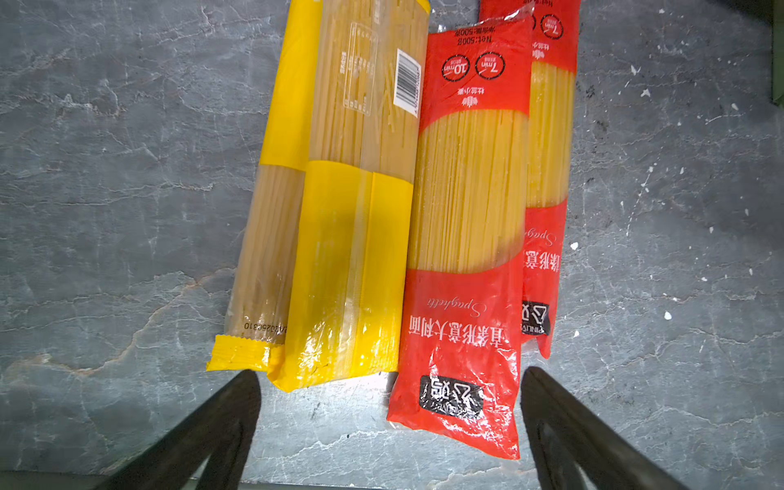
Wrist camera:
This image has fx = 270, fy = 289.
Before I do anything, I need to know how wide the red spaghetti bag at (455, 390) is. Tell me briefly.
The red spaghetti bag at (455, 390) is roughly 7.9 centimetres across.
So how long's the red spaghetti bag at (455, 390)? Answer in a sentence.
End to end, the red spaghetti bag at (455, 390) spans about 27.3 centimetres.
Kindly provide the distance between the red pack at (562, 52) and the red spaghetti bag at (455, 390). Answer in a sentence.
Going straight from the red pack at (562, 52) to the red spaghetti bag at (455, 390) covers 25.7 centimetres.
